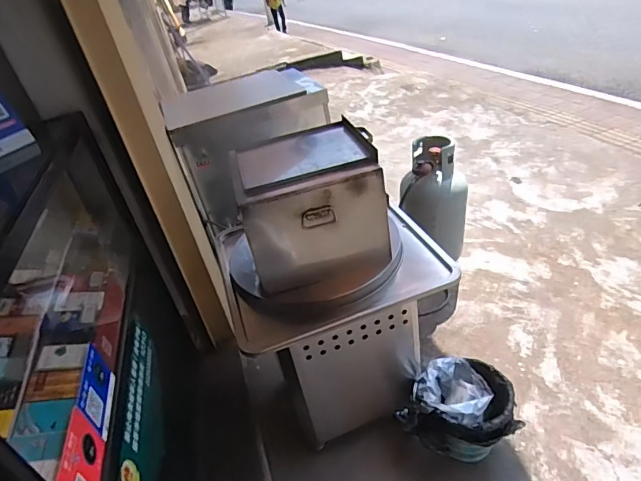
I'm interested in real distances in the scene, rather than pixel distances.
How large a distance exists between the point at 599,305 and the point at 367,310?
4.440ft

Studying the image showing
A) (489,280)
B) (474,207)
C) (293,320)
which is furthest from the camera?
(474,207)

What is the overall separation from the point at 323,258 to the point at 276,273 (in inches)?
5.14

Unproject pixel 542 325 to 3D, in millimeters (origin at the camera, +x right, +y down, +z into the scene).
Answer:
(969, 370, 1943)

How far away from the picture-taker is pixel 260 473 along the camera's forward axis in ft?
4.475

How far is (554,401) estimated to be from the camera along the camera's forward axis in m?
1.626

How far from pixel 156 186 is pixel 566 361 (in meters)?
1.691

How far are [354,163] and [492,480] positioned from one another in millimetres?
1119

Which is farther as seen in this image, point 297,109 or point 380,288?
point 297,109

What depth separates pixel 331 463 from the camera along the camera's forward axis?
5.054ft

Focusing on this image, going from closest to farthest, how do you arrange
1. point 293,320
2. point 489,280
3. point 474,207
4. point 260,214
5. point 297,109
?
point 260,214 < point 293,320 < point 297,109 < point 489,280 < point 474,207

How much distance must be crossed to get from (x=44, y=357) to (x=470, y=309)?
170.9cm

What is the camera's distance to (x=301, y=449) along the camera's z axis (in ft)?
5.200

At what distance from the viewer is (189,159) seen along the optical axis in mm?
1930

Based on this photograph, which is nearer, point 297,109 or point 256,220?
point 256,220

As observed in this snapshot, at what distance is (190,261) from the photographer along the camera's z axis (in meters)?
1.737

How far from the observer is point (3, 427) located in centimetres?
73.6

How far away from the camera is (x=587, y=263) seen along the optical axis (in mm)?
2277

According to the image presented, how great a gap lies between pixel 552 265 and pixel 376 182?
1.617m

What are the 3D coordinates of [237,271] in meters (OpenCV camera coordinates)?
(-0.236, 0.087, 1.271)

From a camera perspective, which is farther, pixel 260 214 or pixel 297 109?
pixel 297 109

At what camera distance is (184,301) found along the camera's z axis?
1773 millimetres

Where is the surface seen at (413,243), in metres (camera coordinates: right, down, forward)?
(0.271, 0.008, 1.305)
